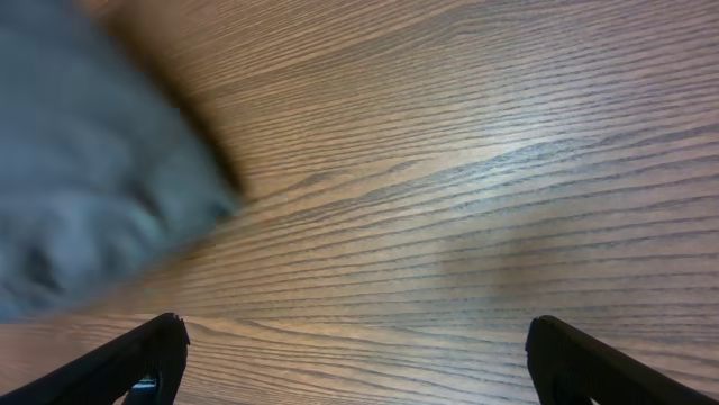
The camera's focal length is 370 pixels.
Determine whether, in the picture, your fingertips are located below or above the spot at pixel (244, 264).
below

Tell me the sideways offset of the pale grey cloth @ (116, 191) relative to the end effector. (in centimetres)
19.5 cm to the left

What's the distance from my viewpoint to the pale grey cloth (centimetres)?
29.2 cm

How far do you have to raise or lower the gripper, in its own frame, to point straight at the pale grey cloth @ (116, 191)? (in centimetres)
4.4 cm down

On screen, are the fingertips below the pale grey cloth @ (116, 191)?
yes

